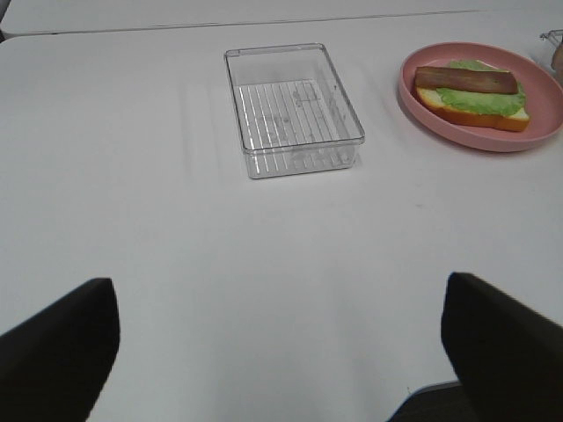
Operator: Estimate the distance from the camera to the spot at (92, 35). Report lengths in centimetres.
Robot: 65.8 cm
Operator: What is the depth value of the spot at (299, 371) (centimetres)?
Robot: 35.1 cm
Operator: What is the depth value of the spot at (136, 98) (centimetres)?
Robot: 56.7 cm
